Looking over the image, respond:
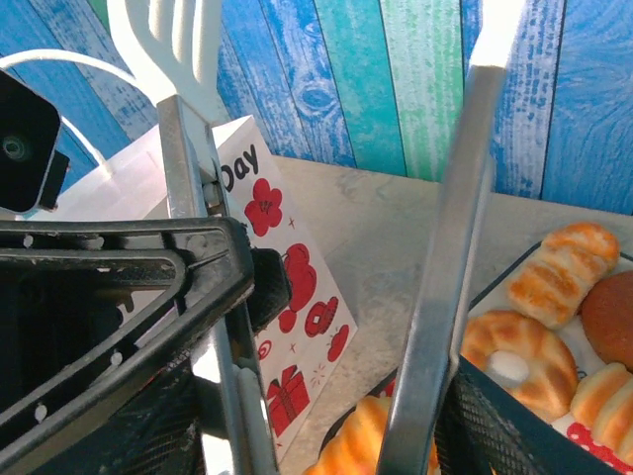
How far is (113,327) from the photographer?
0.375 ft

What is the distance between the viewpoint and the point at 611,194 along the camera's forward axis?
434mm

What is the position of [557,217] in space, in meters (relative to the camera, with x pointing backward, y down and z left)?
(-0.448, -0.021, -0.281)

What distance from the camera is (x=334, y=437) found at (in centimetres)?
31.5

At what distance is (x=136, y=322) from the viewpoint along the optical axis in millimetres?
74

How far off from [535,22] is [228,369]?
17.07 inches

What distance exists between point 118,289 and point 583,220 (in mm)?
483

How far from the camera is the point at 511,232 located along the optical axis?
454mm

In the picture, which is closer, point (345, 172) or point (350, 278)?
point (350, 278)

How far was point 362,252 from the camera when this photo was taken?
50.5 cm

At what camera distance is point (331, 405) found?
37.9 centimetres

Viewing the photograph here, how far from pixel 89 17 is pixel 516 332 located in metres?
0.767

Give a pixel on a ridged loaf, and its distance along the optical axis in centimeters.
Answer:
(559,269), 34.9 centimeters

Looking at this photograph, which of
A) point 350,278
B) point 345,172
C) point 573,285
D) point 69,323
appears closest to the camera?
point 69,323

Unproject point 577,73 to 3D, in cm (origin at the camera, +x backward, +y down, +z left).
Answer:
(-37.6, -15.8, -25.5)

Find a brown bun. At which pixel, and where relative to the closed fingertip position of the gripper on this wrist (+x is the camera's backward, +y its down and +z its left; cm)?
[611, 319], offset (-21.6, 3.5, -23.8)

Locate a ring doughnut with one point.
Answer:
[514, 358]

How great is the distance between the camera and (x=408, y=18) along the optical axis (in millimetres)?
436

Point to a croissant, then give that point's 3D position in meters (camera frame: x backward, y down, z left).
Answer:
[361, 445], at (-0.293, 0.160, -0.034)

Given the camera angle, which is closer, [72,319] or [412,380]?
[412,380]

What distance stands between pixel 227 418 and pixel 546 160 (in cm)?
49.5
